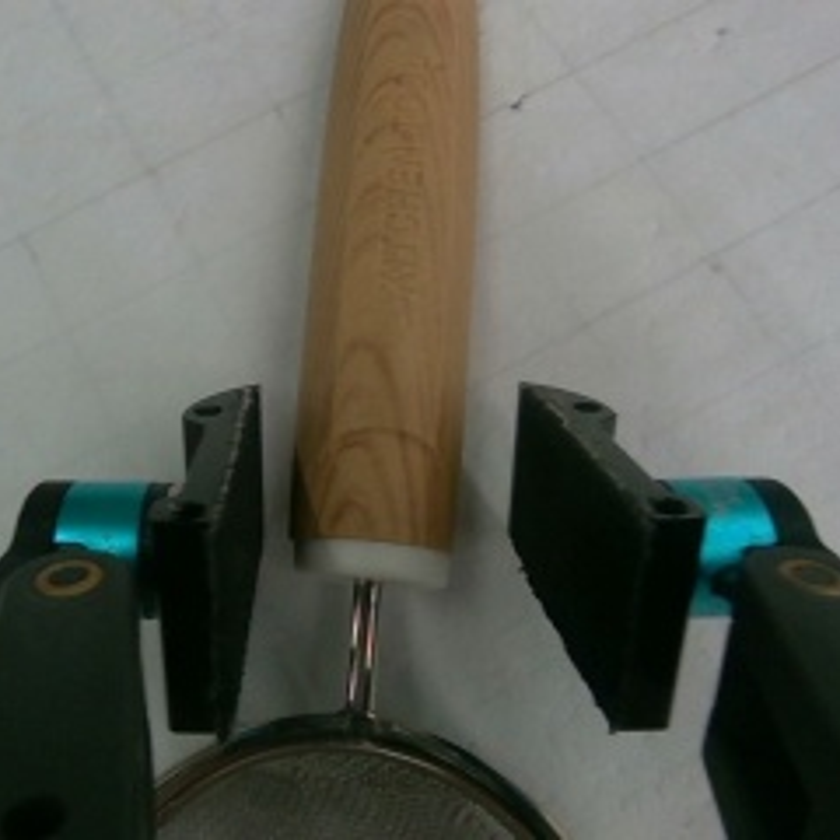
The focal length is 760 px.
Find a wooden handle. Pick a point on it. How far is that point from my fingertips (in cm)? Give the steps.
Where the fingertips would meet: pixel (370, 463), depth ~ 11.2 cm
Wooden handle: pixel (379, 421), depth ~ 9.8 cm
Ahead = object depth - fingertip depth = 9.8 - 11.2 = -1.4 cm
Right of the fingertips ~ 0.0 cm
Down from the fingertips ~ -0.6 cm
Total distance = sqrt(ahead**2 + right**2 + down**2) = sqrt((-1.4)**2 + 0.0**2 + (-0.6)**2) = 1.5 cm
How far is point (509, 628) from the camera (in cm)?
10.7
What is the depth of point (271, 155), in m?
0.128
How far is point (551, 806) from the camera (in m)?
0.101
